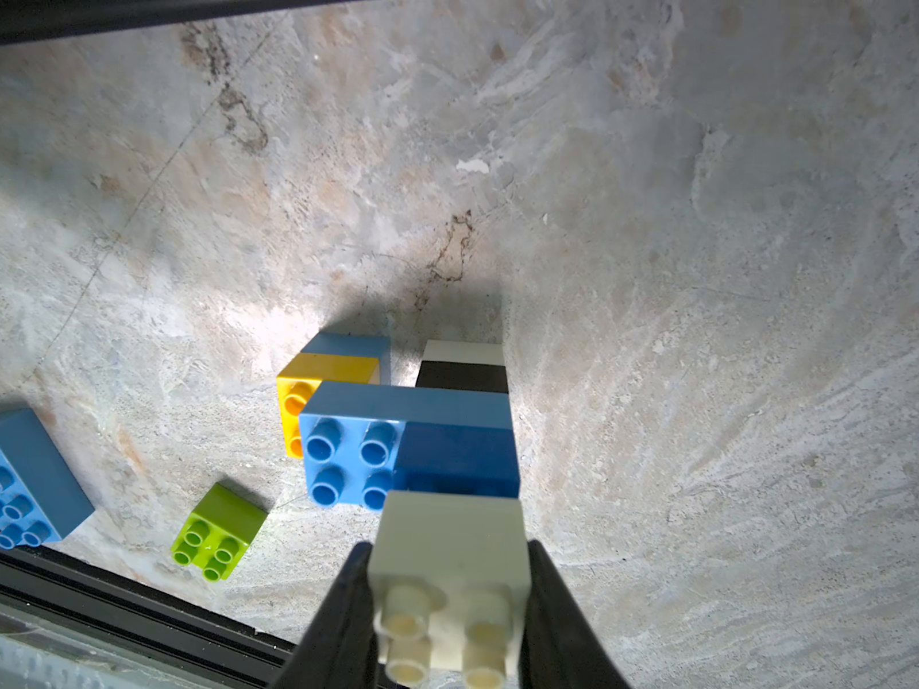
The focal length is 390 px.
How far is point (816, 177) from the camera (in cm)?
14.0
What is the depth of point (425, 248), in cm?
15.4
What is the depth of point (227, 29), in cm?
12.8
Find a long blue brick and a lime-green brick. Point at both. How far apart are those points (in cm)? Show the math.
Long blue brick: pixel (0, 451), depth ≈ 18.0 cm
Lime-green brick: pixel (219, 532), depth ≈ 19.5 cm
Offset across the image ≈ 10.2 cm
Depth offset = 19.5 - 18.0 = 1.5 cm
Total distance = √(offset across the image² + depth offset²) = √(10.2² + 1.5²) = 10.3 cm
